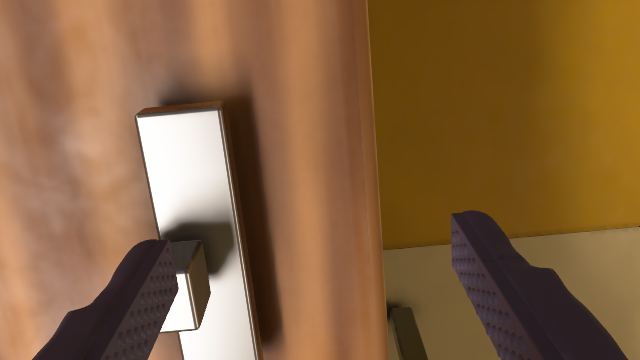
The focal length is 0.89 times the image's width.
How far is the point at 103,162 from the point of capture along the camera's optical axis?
250 millimetres

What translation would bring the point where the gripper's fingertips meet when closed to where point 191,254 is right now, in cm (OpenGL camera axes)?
(-4.7, -0.7, -5.1)

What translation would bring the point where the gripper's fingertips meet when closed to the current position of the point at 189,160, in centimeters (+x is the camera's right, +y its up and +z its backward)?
(-5.0, 2.9, -6.0)

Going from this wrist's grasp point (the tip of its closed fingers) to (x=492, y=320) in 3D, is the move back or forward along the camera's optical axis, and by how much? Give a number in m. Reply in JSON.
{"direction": "back", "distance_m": 0.041}

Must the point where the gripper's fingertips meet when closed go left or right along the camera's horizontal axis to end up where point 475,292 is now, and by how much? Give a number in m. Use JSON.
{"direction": "right", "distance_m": 0.040}

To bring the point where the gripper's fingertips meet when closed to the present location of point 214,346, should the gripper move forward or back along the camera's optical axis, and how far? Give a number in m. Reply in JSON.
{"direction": "forward", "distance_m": 0.088}

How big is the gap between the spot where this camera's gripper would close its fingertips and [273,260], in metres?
0.103

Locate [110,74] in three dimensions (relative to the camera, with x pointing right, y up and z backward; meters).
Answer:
(-0.088, 0.044, -0.238)

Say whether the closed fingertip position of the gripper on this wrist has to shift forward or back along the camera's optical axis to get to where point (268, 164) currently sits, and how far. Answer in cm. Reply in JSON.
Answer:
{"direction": "forward", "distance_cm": 8.4}

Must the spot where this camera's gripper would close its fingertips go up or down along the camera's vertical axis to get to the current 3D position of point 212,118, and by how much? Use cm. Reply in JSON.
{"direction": "up", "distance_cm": 4.5}

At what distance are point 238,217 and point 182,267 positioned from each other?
0.038 metres

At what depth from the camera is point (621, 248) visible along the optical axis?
4.137 ft

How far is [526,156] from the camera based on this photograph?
119.5cm

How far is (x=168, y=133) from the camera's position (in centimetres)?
22.4

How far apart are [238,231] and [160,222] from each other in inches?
1.27

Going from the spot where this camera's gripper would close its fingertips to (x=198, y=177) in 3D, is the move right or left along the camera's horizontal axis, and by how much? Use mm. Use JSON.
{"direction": "left", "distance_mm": 47}

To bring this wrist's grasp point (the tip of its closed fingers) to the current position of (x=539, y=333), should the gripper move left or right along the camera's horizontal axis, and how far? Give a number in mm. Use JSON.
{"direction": "right", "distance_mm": 43}

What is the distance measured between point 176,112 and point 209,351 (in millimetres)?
109

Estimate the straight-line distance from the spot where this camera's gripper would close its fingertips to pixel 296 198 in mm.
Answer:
91

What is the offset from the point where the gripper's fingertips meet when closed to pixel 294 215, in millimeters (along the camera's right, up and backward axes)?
(-9, 5, -92)
